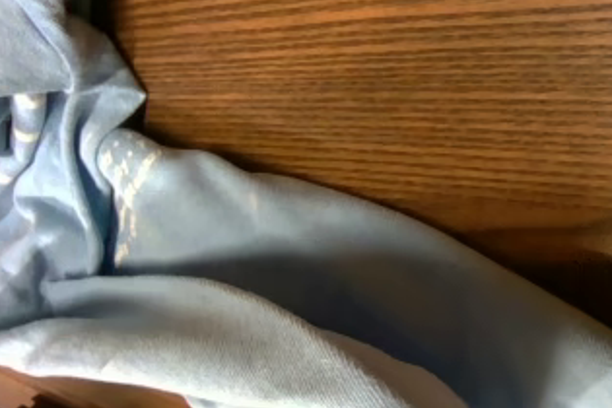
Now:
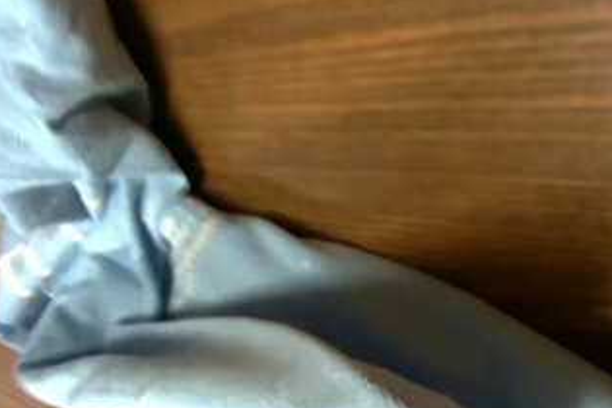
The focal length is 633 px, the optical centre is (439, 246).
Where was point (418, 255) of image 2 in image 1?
[374, 185]
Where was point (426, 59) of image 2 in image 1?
out of view
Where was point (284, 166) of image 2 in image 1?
[228, 92]
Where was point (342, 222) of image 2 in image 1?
[293, 153]
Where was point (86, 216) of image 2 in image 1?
[11, 153]
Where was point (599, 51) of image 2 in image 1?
out of view
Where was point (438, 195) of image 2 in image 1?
[392, 117]
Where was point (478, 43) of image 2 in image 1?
out of view
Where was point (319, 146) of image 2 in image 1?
[263, 68]
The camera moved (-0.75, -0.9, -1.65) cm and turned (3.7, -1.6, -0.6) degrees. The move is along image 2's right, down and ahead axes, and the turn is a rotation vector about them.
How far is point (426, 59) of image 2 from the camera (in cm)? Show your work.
In image 1: out of view, so can't triangulate
Depth by eye ≈ 18.2 cm
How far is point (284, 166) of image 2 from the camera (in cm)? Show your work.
In image 1: (228, 92)
Lens distortion: small
With the camera's turn undone = (228, 92) rotated by (-3.7, 1.6, 0.6) degrees = (252, 134)
Parallax in x = 252 − 284 = -32 px
Pixels from centre = 252 − 439 = -187 px
Depth = (focal length × move right − pixels from centre × move ahead) ÷ parallax = (633 × (-0.75) − (-187) × (-1.65)) ÷ (-32) = (-474.75 − 308.55) ÷ (-32) = -783.3 ÷ (-32) = 24.5 cm
